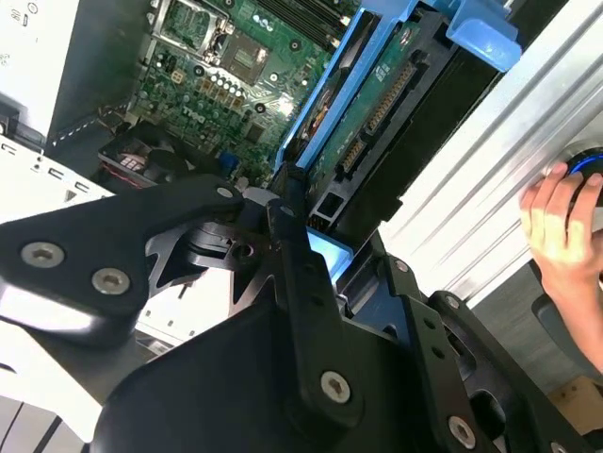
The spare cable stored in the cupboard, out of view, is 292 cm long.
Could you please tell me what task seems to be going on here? Working on a computer's insides
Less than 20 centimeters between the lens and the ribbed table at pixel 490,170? No
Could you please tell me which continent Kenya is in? Kenya is in Africa.
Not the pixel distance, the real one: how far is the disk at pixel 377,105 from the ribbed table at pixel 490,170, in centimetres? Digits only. 39.1
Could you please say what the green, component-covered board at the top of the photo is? It is a computer circuit board.
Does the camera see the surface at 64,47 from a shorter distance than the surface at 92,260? No
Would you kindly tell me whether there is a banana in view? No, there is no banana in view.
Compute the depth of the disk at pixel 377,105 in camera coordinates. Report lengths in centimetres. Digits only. 11.8
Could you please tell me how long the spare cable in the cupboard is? The spare cable is 292 cm long.
